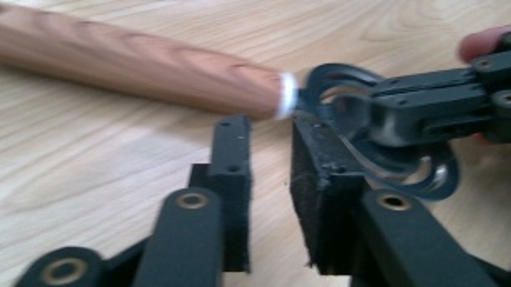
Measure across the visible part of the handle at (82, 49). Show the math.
Actual size ≈ 1.9 cm
Opposite edges: (75, 80), (89, 22)
Apparent size = √((89 − 75)² + (80 − 22)²) = 60 px
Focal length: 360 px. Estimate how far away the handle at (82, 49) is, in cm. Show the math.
Distance from the camera = focal length × actual size ÷ apparent size = 360 × 1.9 ÷ 60 = 11.4 cm
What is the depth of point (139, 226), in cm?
10.7
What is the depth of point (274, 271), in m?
0.117
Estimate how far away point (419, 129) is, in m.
0.140
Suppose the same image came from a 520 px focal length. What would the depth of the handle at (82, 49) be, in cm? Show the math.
Distance from the camera = focal length × actual size ÷ apparent size = 520 × 1.9 ÷ 60 = 16.5 cm
